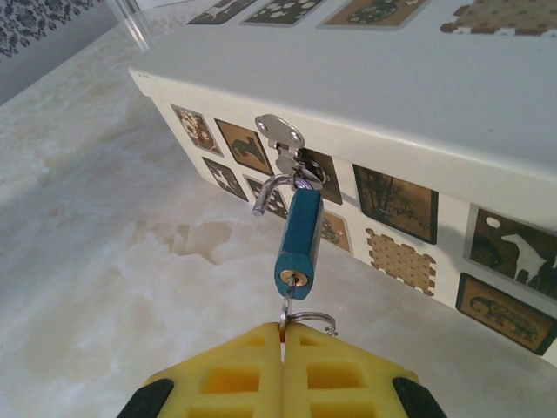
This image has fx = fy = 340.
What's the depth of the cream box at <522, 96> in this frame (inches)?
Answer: 3.0 inches
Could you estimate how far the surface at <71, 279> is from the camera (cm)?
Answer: 21.1 centimeters
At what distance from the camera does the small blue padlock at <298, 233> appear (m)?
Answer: 0.095 meters
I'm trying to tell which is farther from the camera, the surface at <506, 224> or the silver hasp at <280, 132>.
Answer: the silver hasp at <280, 132>
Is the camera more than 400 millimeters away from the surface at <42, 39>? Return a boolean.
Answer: true
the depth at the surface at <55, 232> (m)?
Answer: 0.250 meters
